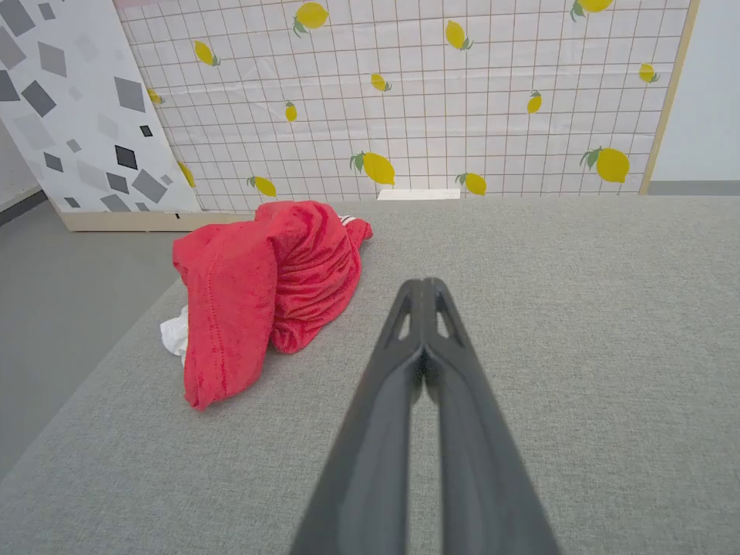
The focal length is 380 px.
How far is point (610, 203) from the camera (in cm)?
45.1
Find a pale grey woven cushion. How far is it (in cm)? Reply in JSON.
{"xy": [684, 321], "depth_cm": 28.1}
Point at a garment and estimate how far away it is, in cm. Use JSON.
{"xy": [270, 268], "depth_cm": 25.5}
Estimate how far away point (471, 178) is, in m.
0.982
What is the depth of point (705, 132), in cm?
101.7
